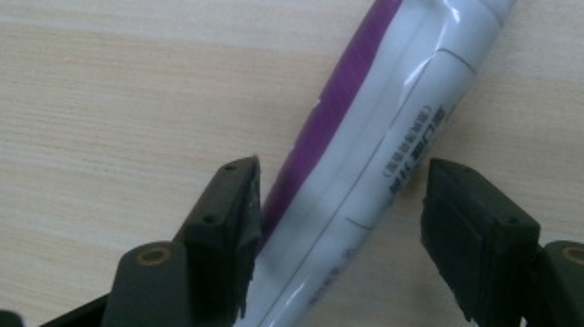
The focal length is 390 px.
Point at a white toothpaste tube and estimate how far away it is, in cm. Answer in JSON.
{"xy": [420, 43], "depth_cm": 8.7}
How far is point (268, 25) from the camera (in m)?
0.121
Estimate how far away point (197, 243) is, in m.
0.069
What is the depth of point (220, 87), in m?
0.130
